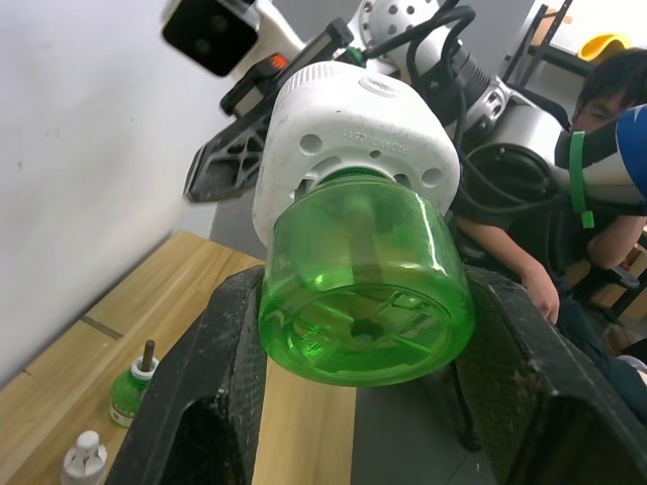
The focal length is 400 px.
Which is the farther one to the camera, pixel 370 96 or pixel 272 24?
pixel 272 24

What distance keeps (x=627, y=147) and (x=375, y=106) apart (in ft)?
0.768

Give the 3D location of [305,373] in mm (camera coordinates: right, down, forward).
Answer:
(-4, 29, 87)

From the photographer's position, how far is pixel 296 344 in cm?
8.1

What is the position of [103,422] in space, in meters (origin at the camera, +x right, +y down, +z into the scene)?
(-0.175, 0.145, 0.311)

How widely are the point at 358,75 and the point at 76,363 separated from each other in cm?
36.0

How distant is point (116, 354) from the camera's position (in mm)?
367

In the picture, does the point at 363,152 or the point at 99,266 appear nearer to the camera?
the point at 363,152

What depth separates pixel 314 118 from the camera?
98mm

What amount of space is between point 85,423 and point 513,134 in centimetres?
39.1

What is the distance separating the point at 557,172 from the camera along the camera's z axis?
0.276 metres

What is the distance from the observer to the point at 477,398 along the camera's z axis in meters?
0.075

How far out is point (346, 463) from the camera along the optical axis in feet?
1.137

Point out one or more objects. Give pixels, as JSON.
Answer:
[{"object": "seated person", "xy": [551, 243]}]

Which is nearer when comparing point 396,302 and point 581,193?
point 396,302

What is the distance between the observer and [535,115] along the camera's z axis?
290 mm

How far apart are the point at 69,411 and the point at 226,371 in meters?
0.332

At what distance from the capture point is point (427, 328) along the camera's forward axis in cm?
7.9
